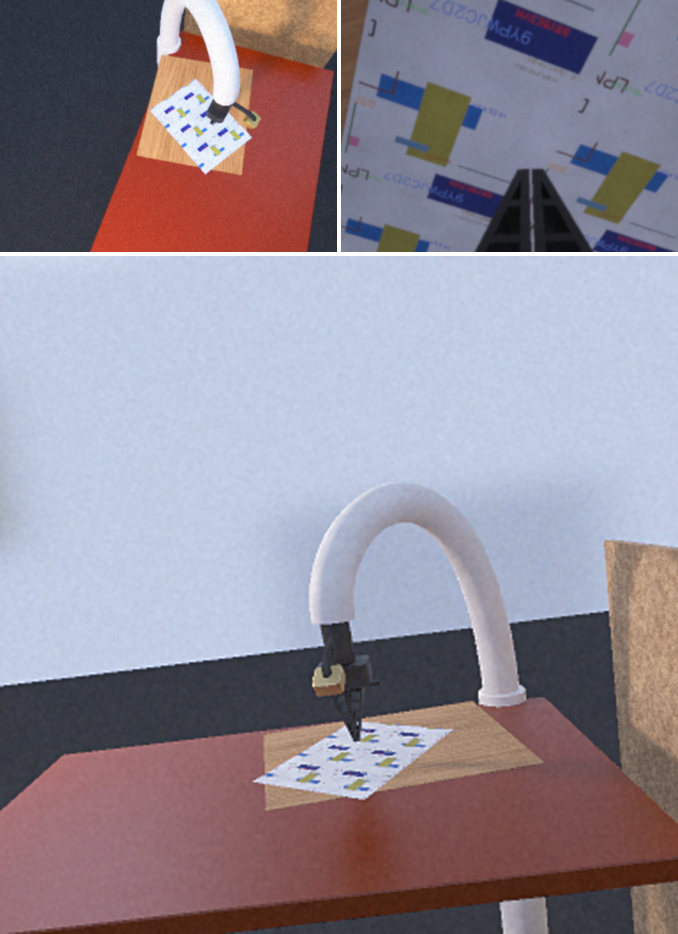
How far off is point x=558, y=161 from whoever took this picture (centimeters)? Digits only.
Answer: 20
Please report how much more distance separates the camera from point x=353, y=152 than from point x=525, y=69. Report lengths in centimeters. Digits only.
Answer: 3
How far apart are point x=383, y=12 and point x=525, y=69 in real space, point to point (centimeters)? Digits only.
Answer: 6
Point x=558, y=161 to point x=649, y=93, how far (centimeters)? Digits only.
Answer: 5
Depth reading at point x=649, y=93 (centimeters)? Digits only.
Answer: 17
